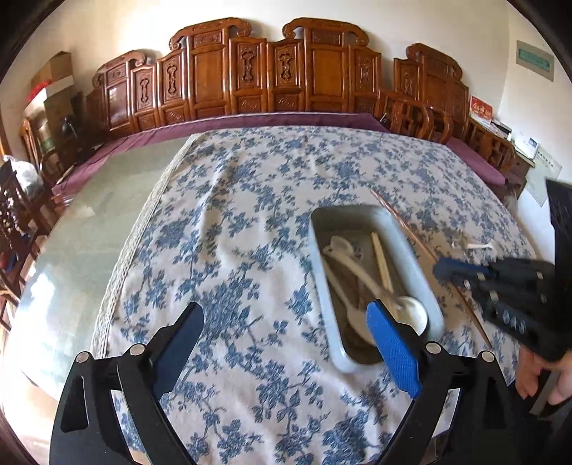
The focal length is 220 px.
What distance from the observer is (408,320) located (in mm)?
215

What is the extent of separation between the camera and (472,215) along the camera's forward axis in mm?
383

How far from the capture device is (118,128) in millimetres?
1069

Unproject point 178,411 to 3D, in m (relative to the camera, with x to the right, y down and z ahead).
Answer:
(-0.117, 0.182, 0.165)

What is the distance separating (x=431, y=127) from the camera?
68.9 centimetres

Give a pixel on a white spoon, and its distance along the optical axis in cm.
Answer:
(411, 311), 22.1 cm

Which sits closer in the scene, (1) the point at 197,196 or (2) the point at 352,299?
(2) the point at 352,299

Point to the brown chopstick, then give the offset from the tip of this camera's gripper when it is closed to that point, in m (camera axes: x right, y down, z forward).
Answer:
[422, 243], offset (0.233, -0.034, 0.193)

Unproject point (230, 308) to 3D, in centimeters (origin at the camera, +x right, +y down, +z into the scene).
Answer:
(-6.8, 8.0, 25.5)

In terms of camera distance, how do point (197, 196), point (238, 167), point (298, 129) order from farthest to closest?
point (298, 129) → point (238, 167) → point (197, 196)

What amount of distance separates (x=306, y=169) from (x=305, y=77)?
0.986m

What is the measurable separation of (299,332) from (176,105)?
4.781ft

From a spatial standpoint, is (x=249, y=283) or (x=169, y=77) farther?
(x=169, y=77)

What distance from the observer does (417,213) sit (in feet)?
1.222

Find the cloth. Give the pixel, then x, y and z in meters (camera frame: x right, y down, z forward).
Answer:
(250, 215), at (-0.059, -0.047, 0.363)

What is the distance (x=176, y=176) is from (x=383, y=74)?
1.401 metres

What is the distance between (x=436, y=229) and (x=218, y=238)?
1.285 ft

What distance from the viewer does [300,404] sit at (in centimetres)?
18.2

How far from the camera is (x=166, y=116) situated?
3.578ft

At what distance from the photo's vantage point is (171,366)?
7.1 cm
